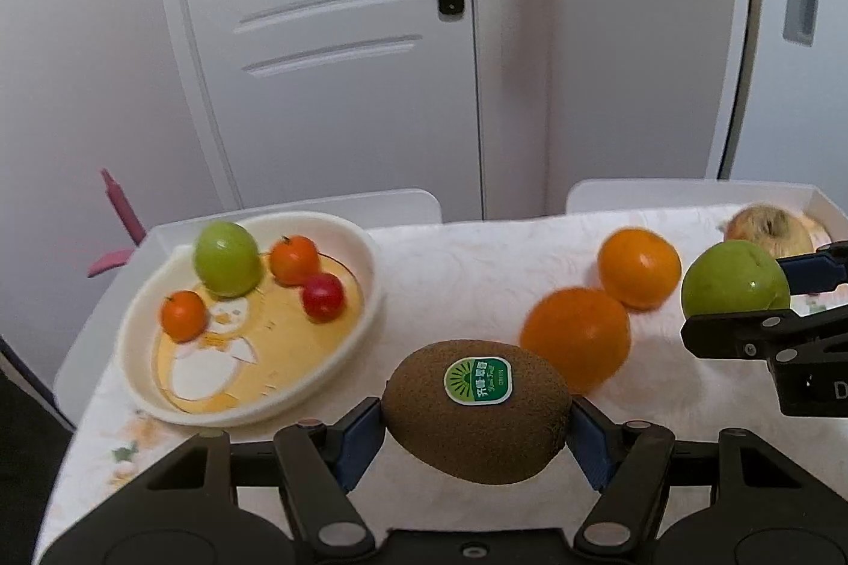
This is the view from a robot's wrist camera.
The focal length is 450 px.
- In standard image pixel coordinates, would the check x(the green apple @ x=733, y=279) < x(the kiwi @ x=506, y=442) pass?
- No.
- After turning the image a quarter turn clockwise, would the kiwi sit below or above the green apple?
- Above.
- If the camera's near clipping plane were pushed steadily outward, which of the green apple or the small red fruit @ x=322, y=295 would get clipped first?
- The green apple.
